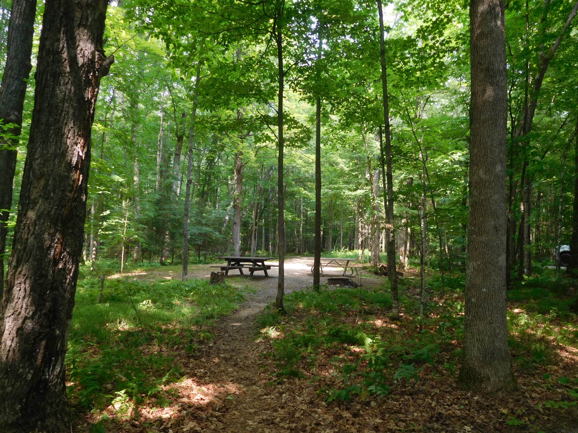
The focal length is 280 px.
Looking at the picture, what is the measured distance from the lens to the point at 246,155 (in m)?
18.9

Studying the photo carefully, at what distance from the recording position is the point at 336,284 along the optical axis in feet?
36.9

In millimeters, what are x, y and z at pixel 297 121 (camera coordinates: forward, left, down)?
(8656, -244, -2881)

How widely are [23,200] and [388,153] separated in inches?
270

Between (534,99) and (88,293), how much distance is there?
13574mm

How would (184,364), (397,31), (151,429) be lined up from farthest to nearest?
(397,31) > (184,364) > (151,429)

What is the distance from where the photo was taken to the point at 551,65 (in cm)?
804

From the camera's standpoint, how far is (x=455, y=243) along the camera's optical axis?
1266cm

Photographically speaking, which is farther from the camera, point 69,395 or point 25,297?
point 69,395

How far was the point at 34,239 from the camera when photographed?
2.62 m

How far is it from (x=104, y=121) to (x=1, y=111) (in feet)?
8.96

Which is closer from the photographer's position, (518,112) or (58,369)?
(58,369)

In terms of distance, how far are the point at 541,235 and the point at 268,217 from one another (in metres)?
24.7

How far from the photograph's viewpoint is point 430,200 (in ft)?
47.1

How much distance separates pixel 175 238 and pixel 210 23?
53.8 ft

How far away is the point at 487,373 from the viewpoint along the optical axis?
3.69 metres

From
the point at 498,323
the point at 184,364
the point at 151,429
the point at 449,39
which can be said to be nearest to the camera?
the point at 151,429

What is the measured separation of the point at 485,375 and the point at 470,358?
0.23 m

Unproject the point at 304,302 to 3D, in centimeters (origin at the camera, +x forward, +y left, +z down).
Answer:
(862, -48, 262)

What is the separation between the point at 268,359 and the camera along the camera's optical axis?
5398 mm

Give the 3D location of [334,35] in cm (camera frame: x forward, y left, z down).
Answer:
(830, -132, -527)

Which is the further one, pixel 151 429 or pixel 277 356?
pixel 277 356

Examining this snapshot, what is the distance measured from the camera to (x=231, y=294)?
32.6 ft
